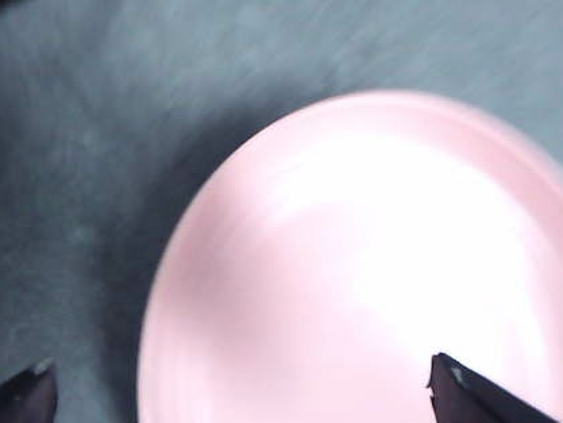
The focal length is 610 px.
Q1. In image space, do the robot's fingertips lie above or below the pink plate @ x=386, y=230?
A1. Below.

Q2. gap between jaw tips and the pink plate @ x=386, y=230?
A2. Approx. 12.9 centimeters.

